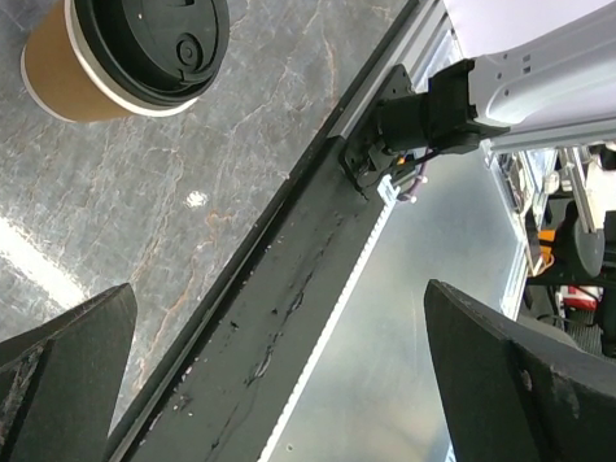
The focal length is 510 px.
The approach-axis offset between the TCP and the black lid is 0.147 metres.
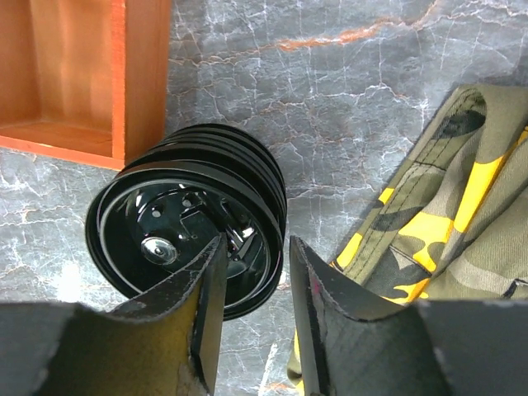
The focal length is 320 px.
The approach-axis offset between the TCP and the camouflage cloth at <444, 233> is 0.028 metres.
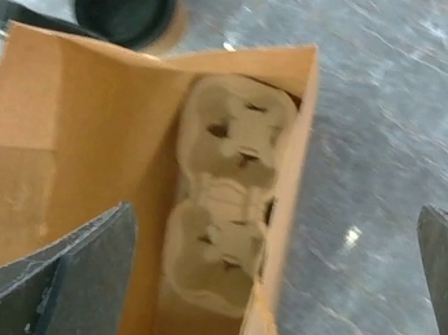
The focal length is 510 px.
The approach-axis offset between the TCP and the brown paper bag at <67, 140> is 0.089 metres.
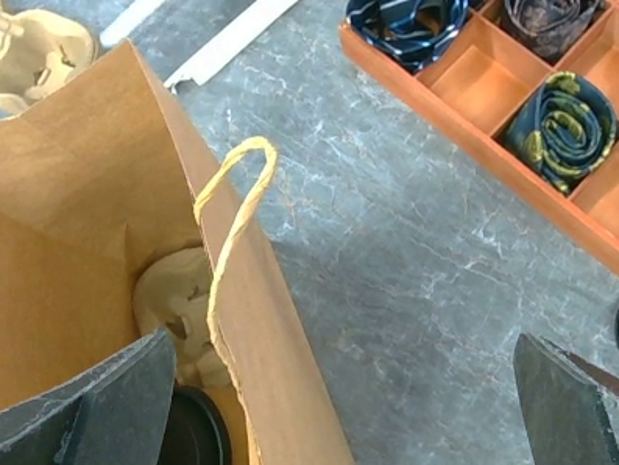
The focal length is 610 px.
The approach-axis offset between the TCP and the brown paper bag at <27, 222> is 0.173 metres.
